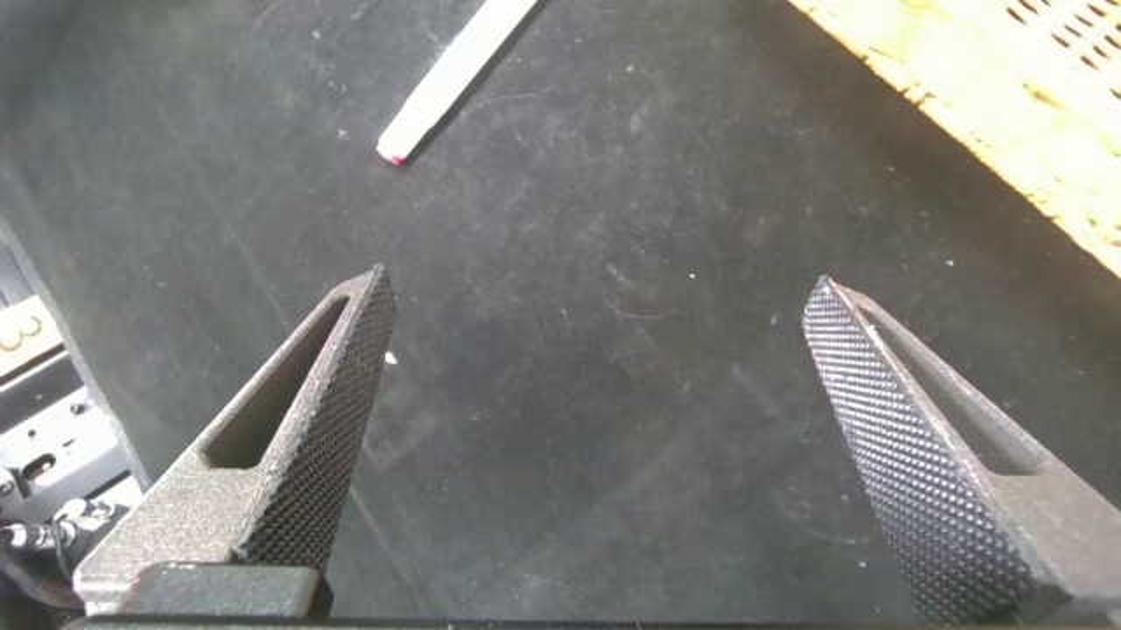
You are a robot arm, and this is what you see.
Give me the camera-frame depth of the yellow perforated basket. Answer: approximately 17.7 cm
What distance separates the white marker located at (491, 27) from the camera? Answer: approximately 30.3 cm
